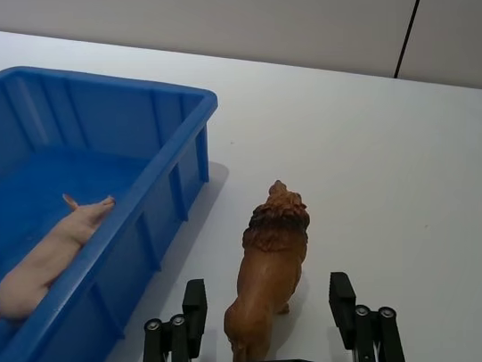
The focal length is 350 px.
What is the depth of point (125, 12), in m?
0.498
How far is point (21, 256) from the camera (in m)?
0.228
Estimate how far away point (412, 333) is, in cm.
20.3
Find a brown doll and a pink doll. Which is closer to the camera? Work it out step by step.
Brown doll: pixel (267, 250), depth ≈ 17.1 cm
Pink doll: pixel (51, 250), depth ≈ 19.2 cm
Compare the depths: 17.1 < 19.2
Answer: brown doll
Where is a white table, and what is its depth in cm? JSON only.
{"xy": [437, 161], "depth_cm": 33.3}
